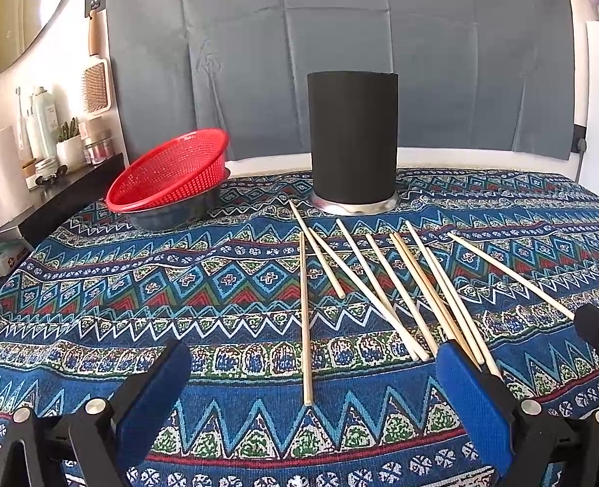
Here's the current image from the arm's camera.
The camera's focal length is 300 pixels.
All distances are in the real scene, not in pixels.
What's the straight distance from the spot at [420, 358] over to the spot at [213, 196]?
Best guess: 30.5 centimetres.

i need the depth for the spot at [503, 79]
That's 52.6 centimetres.

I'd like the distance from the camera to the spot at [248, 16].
The camera is 46.9 centimetres from the spot at [248, 16].

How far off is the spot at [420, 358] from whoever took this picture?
The spot at [420, 358] sits about 16.7 centimetres away.

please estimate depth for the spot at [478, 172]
Somewhere near 48.8 centimetres.

